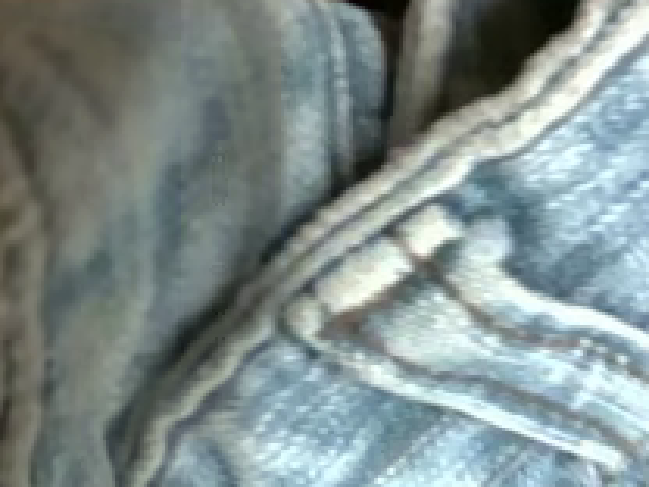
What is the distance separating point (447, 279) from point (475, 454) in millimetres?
22

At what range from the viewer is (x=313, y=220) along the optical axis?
9.3cm

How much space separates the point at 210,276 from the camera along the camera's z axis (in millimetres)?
88

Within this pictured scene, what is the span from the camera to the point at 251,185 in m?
0.089

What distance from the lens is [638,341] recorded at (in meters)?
0.126

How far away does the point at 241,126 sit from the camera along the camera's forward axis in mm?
86

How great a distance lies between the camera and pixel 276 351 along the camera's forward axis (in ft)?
0.303

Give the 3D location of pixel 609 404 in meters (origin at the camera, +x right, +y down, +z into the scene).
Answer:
(0.032, 0.019, 0.126)

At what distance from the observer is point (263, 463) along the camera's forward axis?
0.094 meters

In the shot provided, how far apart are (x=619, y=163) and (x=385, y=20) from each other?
31mm

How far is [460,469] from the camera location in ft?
0.372

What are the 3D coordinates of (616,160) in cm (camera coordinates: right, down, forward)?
(2.8, -0.8, 11.2)

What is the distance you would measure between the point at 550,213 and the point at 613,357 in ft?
0.078

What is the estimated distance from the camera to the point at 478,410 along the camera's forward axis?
4.38 inches

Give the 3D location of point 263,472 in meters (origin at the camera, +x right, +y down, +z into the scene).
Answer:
(-0.006, 0.021, 0.095)
